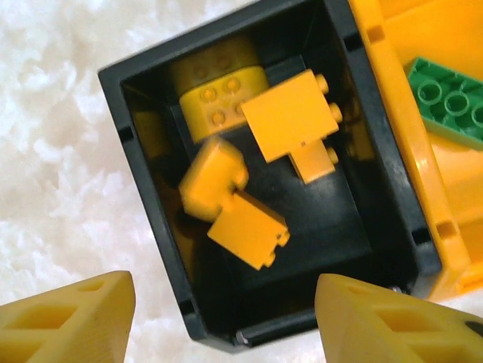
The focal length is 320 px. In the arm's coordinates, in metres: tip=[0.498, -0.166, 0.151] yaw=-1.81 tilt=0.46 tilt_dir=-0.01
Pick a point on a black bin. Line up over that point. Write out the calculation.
Black bin: at (356, 221)
Where the gripper would land: (242, 228)
Gap right in the image ≈ 0.076 m
Gap up in the image ≈ 0.001 m
Image right, in the arm's axes = (cos(yaw), sin(yaw)) = (cos(-1.81), sin(-1.81)) = (-0.237, -0.972)
Image up, in the arm's axes = (-sin(yaw), cos(yaw)) = (0.972, -0.237)
Move = gap right · image right + gap up · image up = 0.076 · (-0.237, -0.972) + 0.001 · (0.972, -0.237) = (-0.017, -0.074) m
Target = tip + move = (0.498, -0.166) + (-0.017, -0.074) = (0.481, -0.240) m
Length of the move = √((-0.017)² + (-0.074)²) = 0.076 m
Lined up already (within 0.02 m)? 0.076 ≥ 0.02, so no
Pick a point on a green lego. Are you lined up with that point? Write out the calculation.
Green lego: at (448, 97)
Where the gripper would land: (242, 228)
Gap right in the image ≈ 0.119 m
Gap up in the image ≈ 0.078 m
Image right, in the arm's axes = (cos(yaw), sin(yaw)) = (cos(-1.81), sin(-1.81)) = (-0.237, -0.972)
Image up, in the arm's axes = (-sin(yaw), cos(yaw)) = (0.972, -0.237)
Move = gap right · image right + gap up · image up = 0.119 · (-0.237, -0.972) + 0.078 · (0.972, -0.237) = (0.048, -0.134) m
Target = tip + move = (0.498, -0.166) + (0.048, -0.134) = (0.546, -0.300) m
Length of the move = √(0.048² + (-0.134)²) = 0.142 m
Lined up (within 0.02 m)? 0.142 ≥ 0.02, so no
